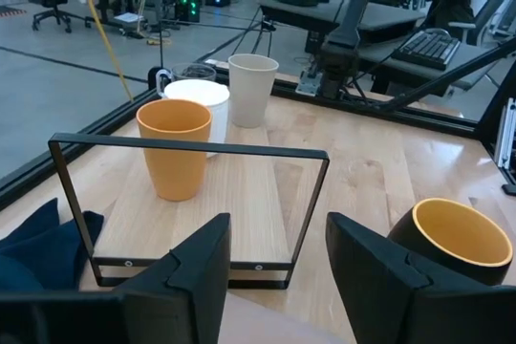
If the rounded grey-beige cup were stacked directly on top of the dark matte mug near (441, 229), which way would the rounded grey-beige cup have to shift sideways in the image: right or left?
a: right b: left
a
With y growing downward, would a filter keeping objects whose y is smaller than the y of the rounded grey-beige cup keep the dark matte mug?
a: yes b: no
b
A guess about which side of the rounded grey-beige cup the dark matte mug is on turned out incorrect. Which side was guessed, right or left?
a: right b: left
b
Once the picture is rotated 180 degrees, which would have the smaller top-origin y pixel value, the dark matte mug or the rounded grey-beige cup?
a: the dark matte mug b: the rounded grey-beige cup
a
